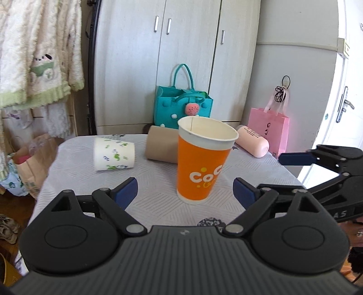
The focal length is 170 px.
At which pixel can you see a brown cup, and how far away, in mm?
[162, 146], 336 mm

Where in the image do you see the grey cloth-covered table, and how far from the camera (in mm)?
(154, 186), 298 mm

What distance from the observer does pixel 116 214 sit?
6.8 centimetres

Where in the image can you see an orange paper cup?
[203,162]

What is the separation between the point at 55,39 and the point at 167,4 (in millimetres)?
606

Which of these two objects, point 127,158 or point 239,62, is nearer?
point 127,158

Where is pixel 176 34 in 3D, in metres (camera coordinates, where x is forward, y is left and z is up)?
(0.800, 0.038, 0.584)

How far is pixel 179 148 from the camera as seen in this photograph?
0.245m

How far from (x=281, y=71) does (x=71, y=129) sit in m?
1.354

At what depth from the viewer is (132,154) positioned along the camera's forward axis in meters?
0.310

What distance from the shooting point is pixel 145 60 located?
2.681 ft

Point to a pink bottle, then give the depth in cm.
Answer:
(251, 140), 44.2 cm

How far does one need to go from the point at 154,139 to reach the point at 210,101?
0.586 m

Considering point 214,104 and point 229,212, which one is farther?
point 214,104

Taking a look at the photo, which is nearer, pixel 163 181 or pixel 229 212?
pixel 229 212

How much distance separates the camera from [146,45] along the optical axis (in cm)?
77.8

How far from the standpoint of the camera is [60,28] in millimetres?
433

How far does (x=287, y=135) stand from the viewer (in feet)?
2.742

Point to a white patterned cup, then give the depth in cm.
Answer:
(113,154), 29.1 cm

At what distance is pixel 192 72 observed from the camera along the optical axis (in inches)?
37.09

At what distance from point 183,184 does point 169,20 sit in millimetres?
871

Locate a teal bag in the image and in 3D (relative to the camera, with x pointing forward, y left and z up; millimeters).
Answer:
(181, 106), at (801, 8, 161)

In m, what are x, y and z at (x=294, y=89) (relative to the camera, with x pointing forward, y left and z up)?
(0.775, -0.627, 0.290)
